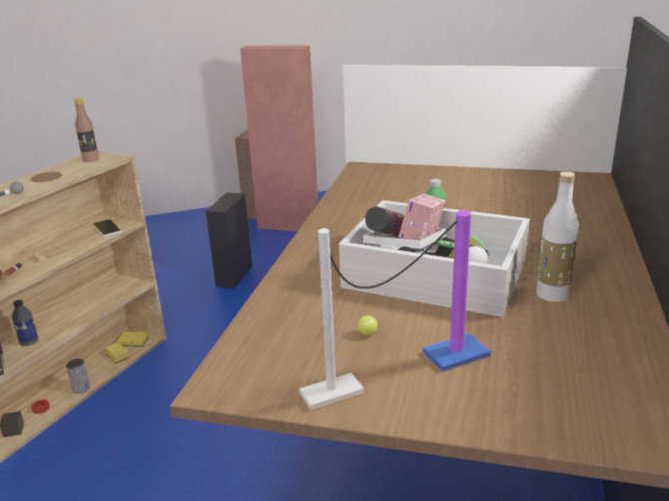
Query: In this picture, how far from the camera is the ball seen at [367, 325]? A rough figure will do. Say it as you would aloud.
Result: five feet
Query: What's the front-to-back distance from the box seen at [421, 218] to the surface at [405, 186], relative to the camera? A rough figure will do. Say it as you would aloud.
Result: two feet
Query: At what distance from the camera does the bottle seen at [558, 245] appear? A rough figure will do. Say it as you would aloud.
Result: five feet
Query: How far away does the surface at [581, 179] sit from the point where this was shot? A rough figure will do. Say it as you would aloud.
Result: seven feet
